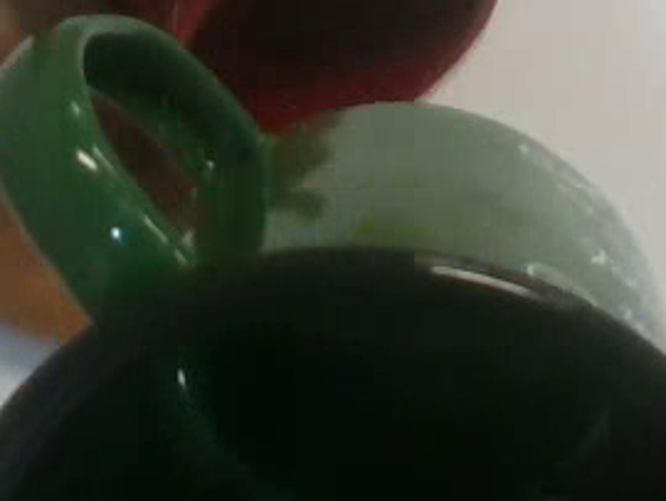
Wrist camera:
distance the surface at (302, 109) and the surface at (272, 11)
[m] Format: JSON
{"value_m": 0.032}
What's the distance from my viewpoint to the surface at (647, 203)? [m] Format: JSON
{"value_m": 0.446}
distance from camera to the surface at (270, 28)? [m] Format: JSON
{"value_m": 0.428}
Tell me the distance from the viewpoint to the surface at (595, 156). [m] Format: JSON
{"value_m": 0.454}
